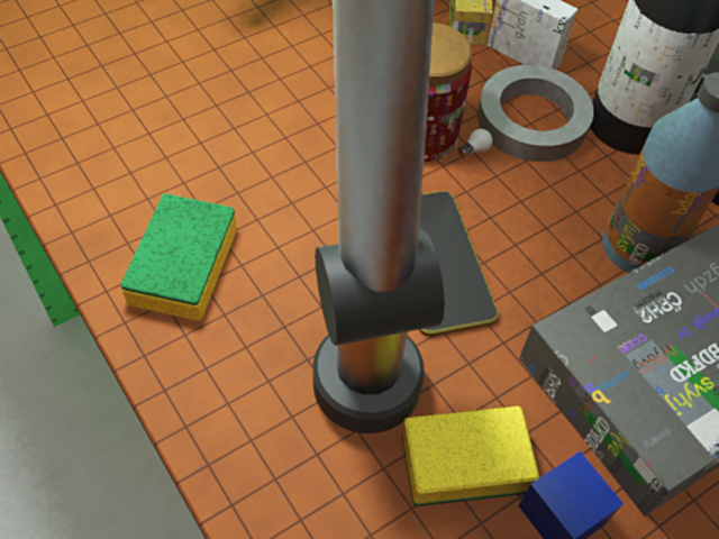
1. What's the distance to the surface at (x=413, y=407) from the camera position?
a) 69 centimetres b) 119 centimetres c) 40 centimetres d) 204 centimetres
a
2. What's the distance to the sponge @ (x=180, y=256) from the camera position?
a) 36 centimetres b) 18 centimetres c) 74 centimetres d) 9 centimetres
c
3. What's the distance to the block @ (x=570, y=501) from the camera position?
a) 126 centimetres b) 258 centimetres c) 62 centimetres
c
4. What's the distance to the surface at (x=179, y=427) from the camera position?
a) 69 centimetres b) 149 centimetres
a
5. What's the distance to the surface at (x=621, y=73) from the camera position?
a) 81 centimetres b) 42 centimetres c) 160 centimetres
a
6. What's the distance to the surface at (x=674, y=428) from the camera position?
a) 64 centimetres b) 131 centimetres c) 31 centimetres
a
